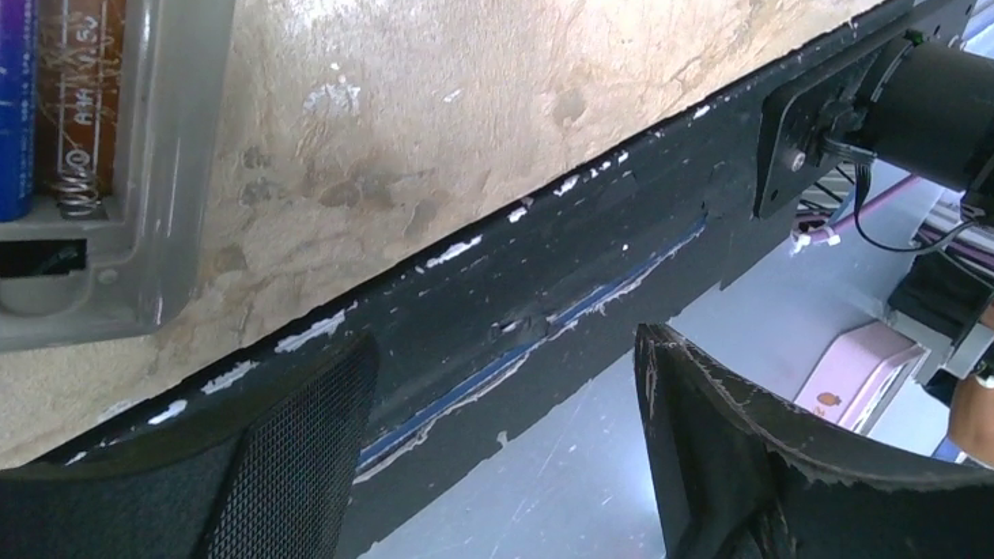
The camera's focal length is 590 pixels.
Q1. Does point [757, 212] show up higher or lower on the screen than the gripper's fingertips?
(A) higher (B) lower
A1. A

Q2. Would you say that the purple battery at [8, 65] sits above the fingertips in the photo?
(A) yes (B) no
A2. A

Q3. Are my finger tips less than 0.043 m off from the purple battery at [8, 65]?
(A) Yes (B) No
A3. B

